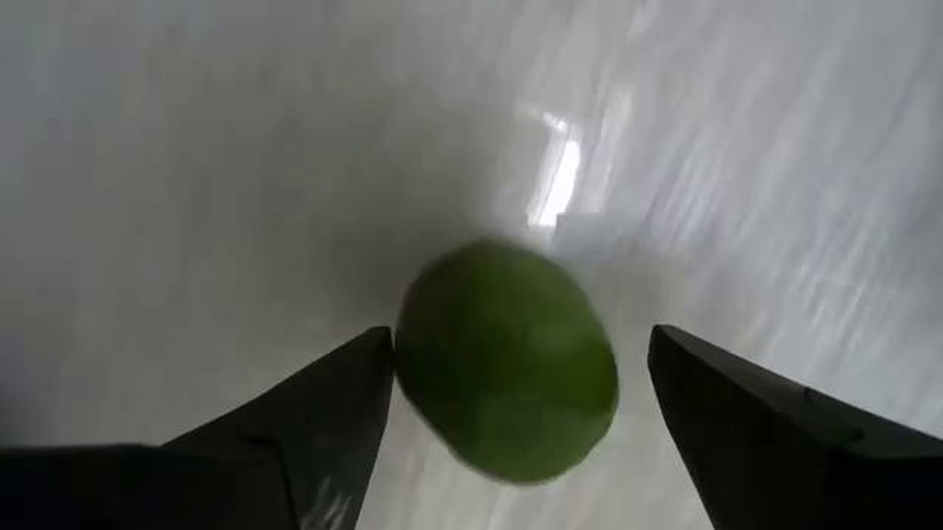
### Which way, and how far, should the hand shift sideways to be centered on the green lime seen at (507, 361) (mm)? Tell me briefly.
4 mm to the left, more or less.

